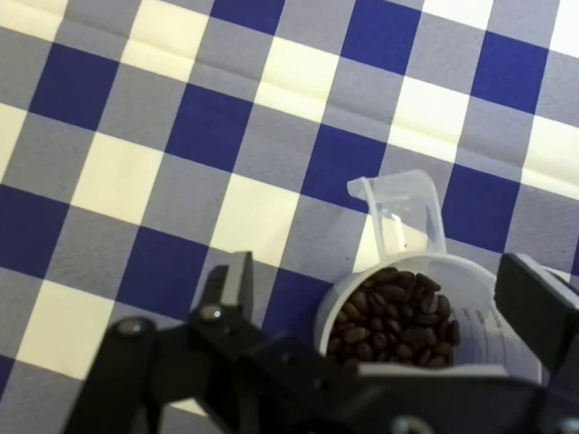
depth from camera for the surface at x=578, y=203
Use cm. 26.2 cm
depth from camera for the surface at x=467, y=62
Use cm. 27.1 cm
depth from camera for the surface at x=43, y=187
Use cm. 25.2 cm
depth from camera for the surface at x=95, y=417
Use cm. 8.1 cm
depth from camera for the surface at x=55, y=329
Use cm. 24.2 cm
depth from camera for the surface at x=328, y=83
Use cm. 26.6 cm
